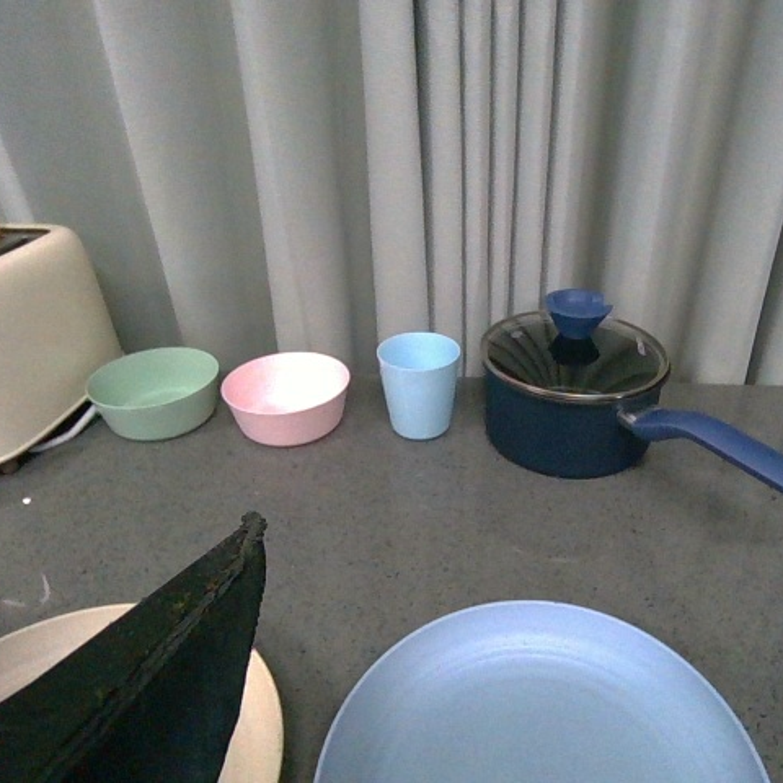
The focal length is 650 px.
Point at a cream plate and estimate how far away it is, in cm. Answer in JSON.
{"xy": [18, 661], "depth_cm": 36.8}
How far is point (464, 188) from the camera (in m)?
0.606
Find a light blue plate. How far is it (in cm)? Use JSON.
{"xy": [540, 700], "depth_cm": 37.1}
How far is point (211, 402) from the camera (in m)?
0.627
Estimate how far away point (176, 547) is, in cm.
48.0
